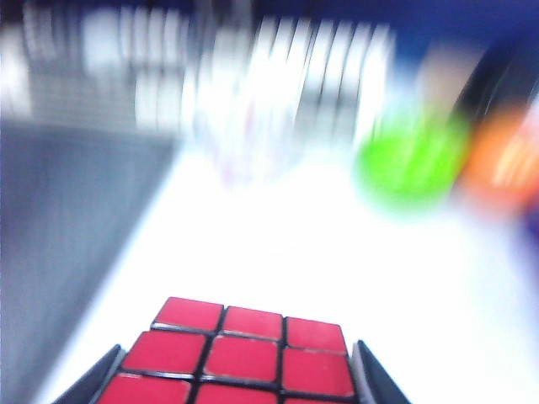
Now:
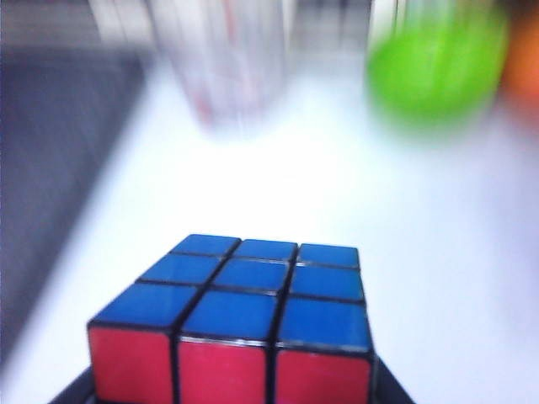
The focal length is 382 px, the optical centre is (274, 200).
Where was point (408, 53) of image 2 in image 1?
[388, 149]
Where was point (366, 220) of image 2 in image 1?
[353, 277]
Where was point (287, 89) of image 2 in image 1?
[288, 167]
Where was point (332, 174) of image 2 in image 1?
[325, 238]
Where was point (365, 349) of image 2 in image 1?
on the gripper
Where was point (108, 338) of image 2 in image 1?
moved
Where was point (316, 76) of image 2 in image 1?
[312, 159]
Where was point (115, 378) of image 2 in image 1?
on the gripper
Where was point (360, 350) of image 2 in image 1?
on the gripper
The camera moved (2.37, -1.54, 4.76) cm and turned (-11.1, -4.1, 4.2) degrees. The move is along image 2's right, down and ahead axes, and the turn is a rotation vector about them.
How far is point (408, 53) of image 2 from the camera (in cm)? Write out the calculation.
Same point in image 1: (388, 149)
Lens distortion: small
With the camera's turn undone = (388, 149) rotated by (11.1, 4.1, -4.2) degrees = (418, 58)
Shift in x = 418 − 408 = 10 px
Pixels from centre = 418 − 274 = 144 px
Depth = (focal length × move right − pixels from centre × move ahead) / shift = (382 × 2.37 − 144 × 4.76) / 10 = (905.34 − 685.44) / 10 = 219.9 / 10 = 22.0 cm
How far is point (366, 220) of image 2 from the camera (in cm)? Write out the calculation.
Same point in image 1: (353, 277)
Lens distortion: small
With the camera's turn undone = (353, 277) rotated by (11.1, 4.1, -4.2) degrees = (383, 196)
Shift in y = 196 − 220 = -24 px
Pixels from centre = 196 − 200 = -4 px
Depth = (focal length × move down − pixels from centre × move ahead) / shift = (382 × (-1.54) − (-4) × 4.76) / (-24) = (-588.28 − (-19.04)) / (-24) = -569.24 / (-24) = 23.7 cm
